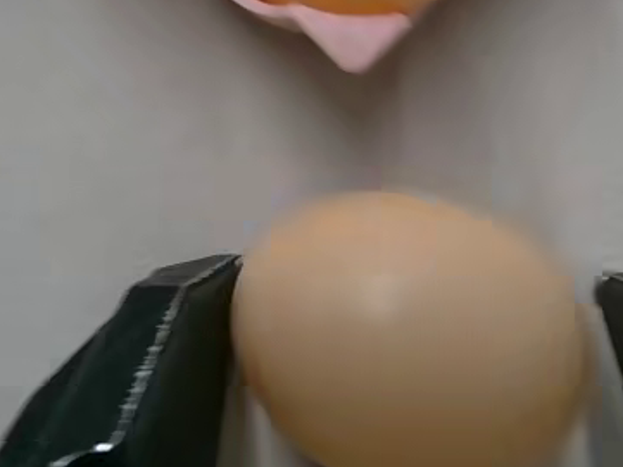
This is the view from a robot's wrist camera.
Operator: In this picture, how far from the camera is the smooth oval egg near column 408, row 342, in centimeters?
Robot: about 7.4 cm
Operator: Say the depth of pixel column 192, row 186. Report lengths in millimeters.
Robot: about 104 mm
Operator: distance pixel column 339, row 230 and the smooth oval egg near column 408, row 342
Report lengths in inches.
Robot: about 0.7 in
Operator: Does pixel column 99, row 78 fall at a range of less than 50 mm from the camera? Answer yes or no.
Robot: no
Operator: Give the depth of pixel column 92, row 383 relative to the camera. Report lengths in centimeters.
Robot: about 6.5 cm
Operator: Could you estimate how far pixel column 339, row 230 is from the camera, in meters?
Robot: about 0.083 m
